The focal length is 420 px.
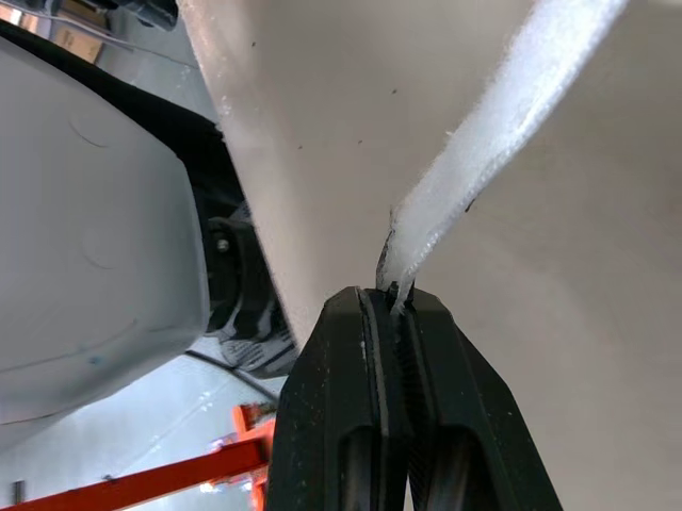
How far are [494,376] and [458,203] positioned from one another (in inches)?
1.31

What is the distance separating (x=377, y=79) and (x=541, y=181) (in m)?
0.074

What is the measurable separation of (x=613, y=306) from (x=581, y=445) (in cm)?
3.2

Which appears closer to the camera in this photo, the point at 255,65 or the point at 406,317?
the point at 406,317

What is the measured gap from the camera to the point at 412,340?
0.069 meters

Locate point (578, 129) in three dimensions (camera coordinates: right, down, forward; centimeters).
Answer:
(5.8, -3.2, 10.1)

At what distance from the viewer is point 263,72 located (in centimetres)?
19.9

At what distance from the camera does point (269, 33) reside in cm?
20.1

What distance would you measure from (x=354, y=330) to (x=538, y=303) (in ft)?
0.188

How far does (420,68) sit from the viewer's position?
13.8 cm

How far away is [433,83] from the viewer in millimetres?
133

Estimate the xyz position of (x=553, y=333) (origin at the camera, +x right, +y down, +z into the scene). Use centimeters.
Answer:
(5.1, 1.8, 10.0)

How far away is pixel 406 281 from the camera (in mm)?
79

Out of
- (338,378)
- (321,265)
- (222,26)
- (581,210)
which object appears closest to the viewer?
(338,378)

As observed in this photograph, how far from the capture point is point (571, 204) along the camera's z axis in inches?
3.97

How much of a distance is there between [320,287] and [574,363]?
0.284ft

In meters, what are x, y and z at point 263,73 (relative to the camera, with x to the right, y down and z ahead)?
(-0.038, -0.088, 0.199)

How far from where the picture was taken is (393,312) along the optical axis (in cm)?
7.5

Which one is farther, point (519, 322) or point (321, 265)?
point (321, 265)

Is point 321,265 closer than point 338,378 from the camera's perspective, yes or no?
No

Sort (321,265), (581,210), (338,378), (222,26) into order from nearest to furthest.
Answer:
(338,378) < (581,210) < (321,265) < (222,26)

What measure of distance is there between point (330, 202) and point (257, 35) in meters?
0.110

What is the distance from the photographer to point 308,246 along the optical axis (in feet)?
0.531
